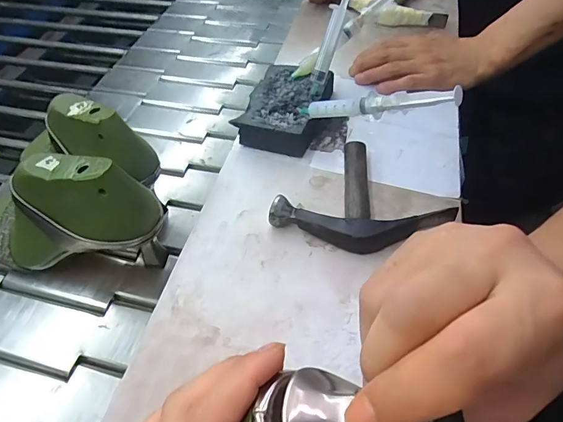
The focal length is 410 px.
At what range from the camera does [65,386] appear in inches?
14.39

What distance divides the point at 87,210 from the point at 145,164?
0.267 ft

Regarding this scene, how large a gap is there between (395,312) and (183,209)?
1.213 feet

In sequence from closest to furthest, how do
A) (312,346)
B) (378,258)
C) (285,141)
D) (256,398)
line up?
(256,398) → (312,346) → (378,258) → (285,141)

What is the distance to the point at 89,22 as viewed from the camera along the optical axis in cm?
82.5

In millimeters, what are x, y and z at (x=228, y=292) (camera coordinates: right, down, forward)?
(-45, 69, 353)

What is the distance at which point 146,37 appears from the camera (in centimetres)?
77.1

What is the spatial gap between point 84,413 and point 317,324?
0.209 meters

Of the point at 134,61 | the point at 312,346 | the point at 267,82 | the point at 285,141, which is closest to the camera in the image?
the point at 312,346

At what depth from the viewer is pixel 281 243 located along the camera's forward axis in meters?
0.384

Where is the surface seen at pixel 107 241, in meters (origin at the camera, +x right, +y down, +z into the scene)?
(-0.156, 0.027, 0.373)

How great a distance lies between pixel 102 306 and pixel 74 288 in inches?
1.80

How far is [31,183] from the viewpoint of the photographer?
353 millimetres

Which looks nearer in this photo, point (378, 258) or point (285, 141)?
point (378, 258)

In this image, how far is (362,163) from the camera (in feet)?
1.399

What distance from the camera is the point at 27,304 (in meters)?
0.420

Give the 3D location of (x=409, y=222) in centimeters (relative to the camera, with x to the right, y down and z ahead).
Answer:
(11.5, 1.0, 36.9)

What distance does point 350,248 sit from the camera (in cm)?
37.2

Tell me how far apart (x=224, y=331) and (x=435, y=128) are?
0.330 meters

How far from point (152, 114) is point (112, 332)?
0.338 metres

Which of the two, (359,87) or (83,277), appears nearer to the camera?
(83,277)

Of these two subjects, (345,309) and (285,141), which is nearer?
(345,309)

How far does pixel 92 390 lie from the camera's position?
36.1 centimetres
